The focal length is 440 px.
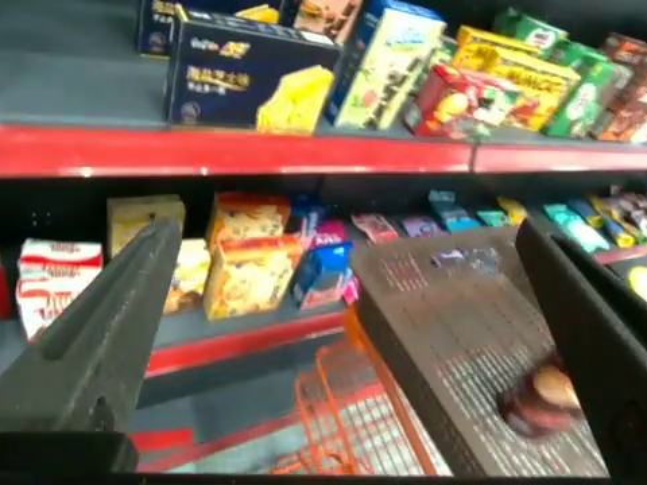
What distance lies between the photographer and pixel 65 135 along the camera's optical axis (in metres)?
0.36

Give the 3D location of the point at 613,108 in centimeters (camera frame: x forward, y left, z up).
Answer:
(80.9, -52.8, 24.5)

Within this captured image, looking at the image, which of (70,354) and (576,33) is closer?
(70,354)

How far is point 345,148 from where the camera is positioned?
505 millimetres

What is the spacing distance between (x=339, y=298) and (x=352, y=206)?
0.21 m

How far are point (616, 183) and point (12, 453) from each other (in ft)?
5.39

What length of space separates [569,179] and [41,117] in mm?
1285

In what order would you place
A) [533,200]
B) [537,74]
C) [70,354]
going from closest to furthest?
[70,354] → [537,74] → [533,200]

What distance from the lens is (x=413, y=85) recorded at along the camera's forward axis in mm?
554

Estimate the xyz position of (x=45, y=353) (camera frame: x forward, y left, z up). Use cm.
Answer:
(7.5, 4.8, -1.9)

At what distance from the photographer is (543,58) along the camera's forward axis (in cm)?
74.1

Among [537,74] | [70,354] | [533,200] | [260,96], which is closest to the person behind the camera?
[70,354]

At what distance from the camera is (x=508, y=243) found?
613 millimetres

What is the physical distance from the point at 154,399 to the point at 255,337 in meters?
0.33

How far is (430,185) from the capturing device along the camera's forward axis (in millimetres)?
1006

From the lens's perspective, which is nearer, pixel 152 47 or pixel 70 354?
pixel 70 354

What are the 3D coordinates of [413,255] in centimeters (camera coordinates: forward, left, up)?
(51.7, -10.3, -1.5)

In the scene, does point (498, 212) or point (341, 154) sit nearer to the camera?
point (341, 154)

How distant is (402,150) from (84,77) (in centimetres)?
35.3

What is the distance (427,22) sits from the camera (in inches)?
17.95

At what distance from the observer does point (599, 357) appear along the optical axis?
0.09 metres

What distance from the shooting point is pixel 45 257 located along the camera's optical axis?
559 millimetres

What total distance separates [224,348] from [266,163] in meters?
0.39
